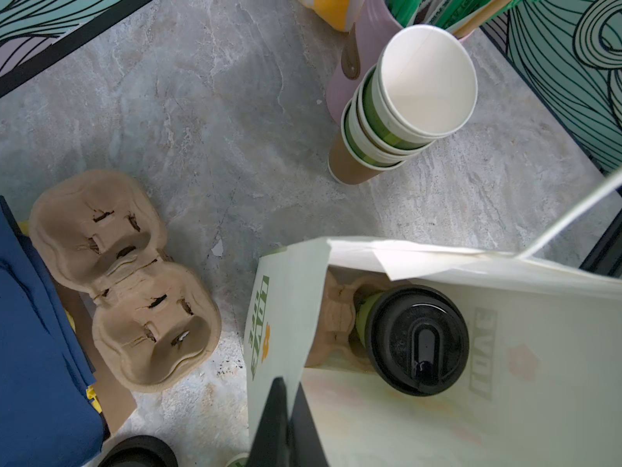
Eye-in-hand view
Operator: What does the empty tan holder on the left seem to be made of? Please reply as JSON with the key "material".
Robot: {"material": "molded paper pulp"}
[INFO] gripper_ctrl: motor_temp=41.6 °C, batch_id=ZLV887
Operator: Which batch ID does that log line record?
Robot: ZLV887
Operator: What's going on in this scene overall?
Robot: A robot or hand-held gripper is positioned over a mottled gray table, its dark jaws near an open pale bag with a lidded cup inside. A stack of paper cups and a pinkish container stand toward the top, while an empty drink carrier and some blue fabric are on the left. Patterned green surfaces with dark swirling lines show at the upper corners.
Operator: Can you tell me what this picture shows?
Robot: It shows a gray tabletop from above, with a pale paper bag holding a black-lidded cup, a stack of paper cups, and an empty tan drink carrier.
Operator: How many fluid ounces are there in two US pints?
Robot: 32 US fluid ounces
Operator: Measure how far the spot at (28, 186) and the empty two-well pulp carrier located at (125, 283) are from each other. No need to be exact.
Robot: 0.19 m or so.
